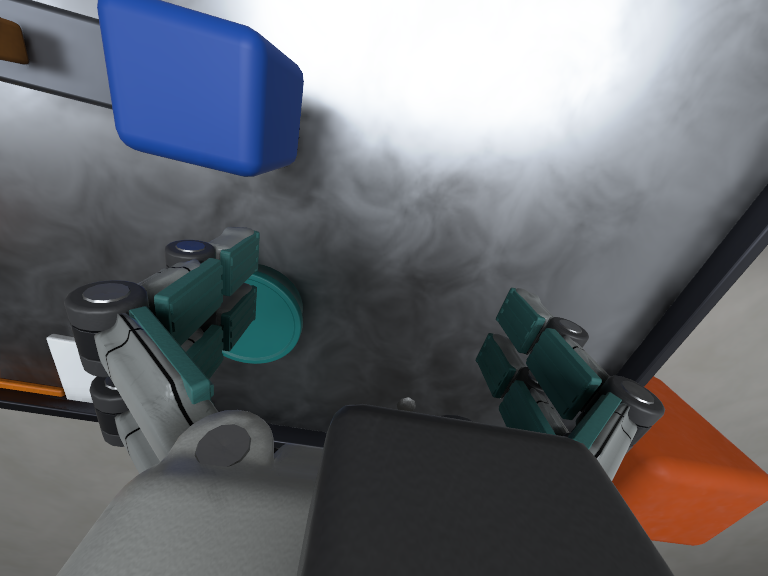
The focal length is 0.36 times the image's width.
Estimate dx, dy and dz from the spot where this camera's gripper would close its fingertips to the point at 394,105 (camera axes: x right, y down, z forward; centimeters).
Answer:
(1.0, -15.0, 8.3)

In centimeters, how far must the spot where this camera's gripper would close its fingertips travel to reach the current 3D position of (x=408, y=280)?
15.5

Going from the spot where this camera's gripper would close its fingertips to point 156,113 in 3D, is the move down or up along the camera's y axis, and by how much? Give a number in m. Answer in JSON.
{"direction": "up", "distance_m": 0.076}

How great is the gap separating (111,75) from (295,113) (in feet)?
0.25

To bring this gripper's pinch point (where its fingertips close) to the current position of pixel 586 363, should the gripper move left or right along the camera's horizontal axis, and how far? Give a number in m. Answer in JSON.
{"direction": "right", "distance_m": 0.069}

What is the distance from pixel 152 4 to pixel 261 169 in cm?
6.1

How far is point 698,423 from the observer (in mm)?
1215

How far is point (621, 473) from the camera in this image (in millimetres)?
1081

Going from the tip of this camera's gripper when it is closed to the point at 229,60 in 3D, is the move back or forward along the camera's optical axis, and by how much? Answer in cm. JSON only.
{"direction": "back", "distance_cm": 4.0}

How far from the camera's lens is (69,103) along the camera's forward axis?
23.0 cm

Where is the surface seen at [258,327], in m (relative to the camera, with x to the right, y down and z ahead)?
(-0.121, 0.038, 0.287)

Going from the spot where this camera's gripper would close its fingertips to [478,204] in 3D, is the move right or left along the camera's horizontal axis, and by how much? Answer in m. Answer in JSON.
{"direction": "right", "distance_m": 0.087}

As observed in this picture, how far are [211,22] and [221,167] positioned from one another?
0.05 meters

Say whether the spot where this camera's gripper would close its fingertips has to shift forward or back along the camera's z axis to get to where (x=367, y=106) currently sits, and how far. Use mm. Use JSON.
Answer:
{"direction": "forward", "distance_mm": 83}

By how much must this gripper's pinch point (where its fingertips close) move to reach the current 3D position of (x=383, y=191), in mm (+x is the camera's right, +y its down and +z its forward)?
(2, -92, 112)

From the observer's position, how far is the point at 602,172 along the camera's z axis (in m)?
0.26

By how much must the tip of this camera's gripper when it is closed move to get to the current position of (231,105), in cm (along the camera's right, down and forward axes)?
(-5.8, -7.9, -3.3)

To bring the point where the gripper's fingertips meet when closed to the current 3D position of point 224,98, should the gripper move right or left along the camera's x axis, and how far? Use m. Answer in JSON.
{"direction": "left", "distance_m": 0.060}

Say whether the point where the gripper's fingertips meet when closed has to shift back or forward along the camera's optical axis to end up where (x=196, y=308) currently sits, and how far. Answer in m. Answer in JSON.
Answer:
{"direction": "back", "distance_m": 0.058}

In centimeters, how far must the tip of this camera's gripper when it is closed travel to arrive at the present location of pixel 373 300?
16.3
